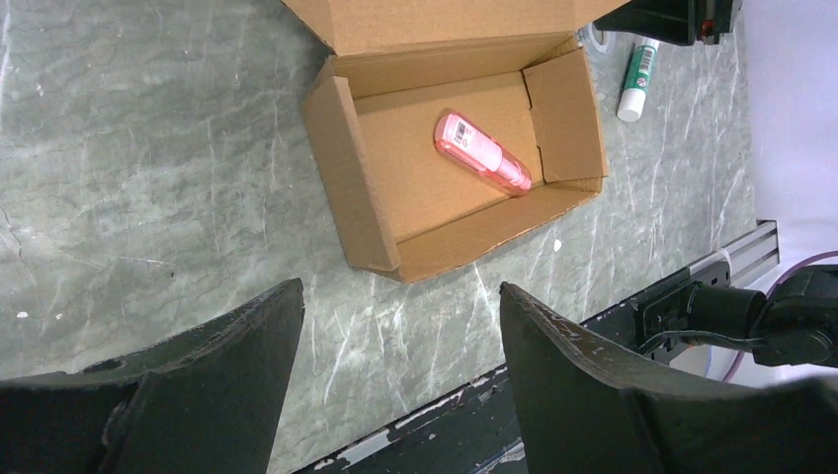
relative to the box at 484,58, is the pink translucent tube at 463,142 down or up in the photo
Down
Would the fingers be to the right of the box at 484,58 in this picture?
No
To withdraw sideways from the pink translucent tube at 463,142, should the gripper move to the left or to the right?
Left
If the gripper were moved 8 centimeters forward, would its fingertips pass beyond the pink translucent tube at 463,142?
No
